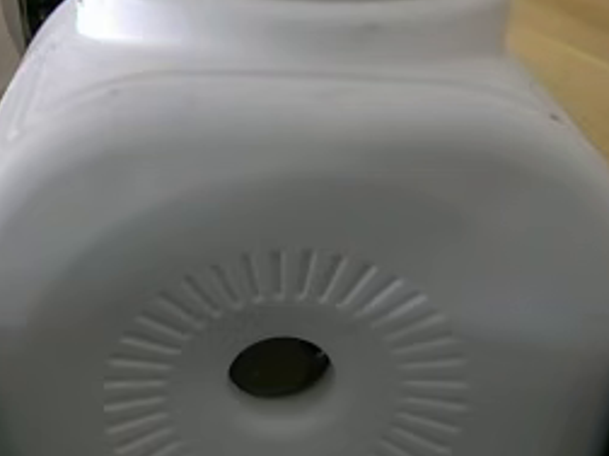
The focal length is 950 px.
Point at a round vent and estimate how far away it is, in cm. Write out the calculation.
Position in the image: (283, 360)
Edges: (105, 393), (467, 393)
Span in pixels = 467 - 105 = 362 px
Real span ≈ 2.9 cm
Distance from the camera = focal length * real span / span in pixels = 950 * 2.9 / 362 = 7.6 cm
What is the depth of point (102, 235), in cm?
6.9
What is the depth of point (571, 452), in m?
0.078
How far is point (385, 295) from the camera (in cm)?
7.3
